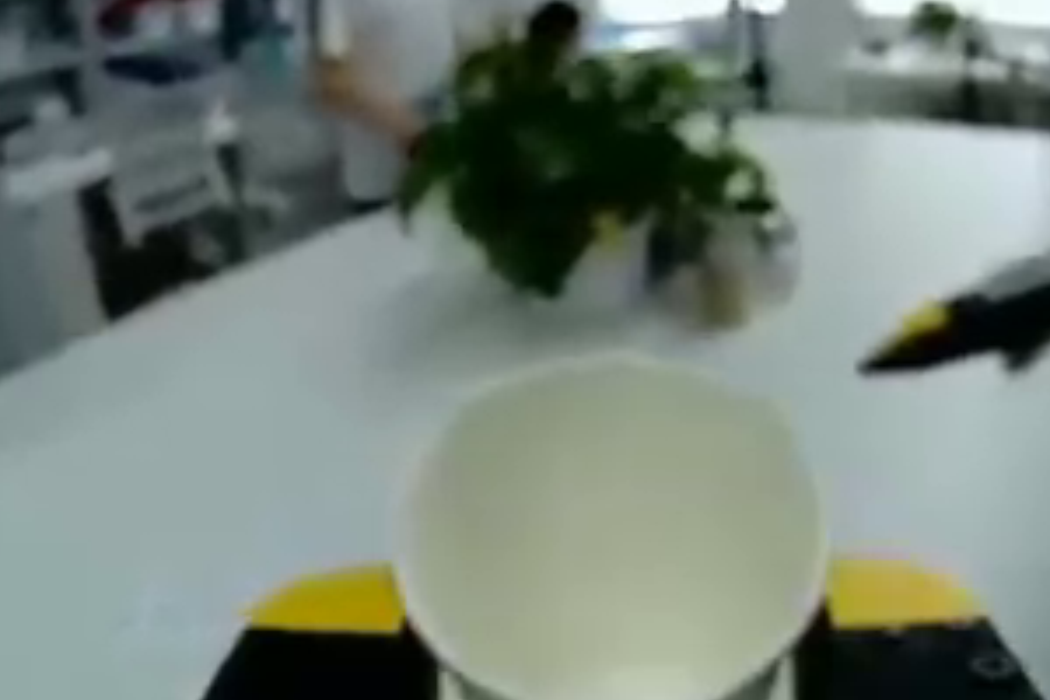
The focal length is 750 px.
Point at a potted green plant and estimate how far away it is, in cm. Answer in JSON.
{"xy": [572, 162], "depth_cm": 68.5}
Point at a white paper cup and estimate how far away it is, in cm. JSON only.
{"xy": [614, 568], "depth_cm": 12.6}
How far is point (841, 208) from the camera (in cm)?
115.8
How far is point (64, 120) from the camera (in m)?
3.954
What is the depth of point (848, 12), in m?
5.166
